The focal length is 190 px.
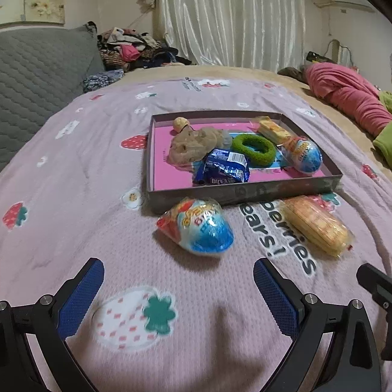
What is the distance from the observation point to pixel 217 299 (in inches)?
5.74

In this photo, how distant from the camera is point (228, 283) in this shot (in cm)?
15.8

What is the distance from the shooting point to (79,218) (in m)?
0.20

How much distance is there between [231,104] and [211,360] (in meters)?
0.53

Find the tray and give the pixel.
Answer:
[244, 195]

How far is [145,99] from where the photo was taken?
50.6 cm

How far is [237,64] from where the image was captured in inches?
81.44

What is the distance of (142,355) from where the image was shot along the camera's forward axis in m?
0.10

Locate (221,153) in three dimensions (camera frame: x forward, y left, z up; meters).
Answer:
(0.261, -0.038, 0.060)

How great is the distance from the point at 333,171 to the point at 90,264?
0.36m

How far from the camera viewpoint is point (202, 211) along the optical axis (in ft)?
0.54

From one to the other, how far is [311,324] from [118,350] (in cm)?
14.3

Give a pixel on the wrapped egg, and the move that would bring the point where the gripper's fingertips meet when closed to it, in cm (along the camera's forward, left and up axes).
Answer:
(197, 231), offset (2.9, -1.2, 1.2)

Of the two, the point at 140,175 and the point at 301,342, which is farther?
the point at 140,175

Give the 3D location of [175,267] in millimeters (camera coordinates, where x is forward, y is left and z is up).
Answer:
(169, 19, -69)

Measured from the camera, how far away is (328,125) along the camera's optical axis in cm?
44.0

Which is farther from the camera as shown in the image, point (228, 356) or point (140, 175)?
point (140, 175)

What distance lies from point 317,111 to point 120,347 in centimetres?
77.7

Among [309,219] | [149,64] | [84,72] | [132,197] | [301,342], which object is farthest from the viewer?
[149,64]
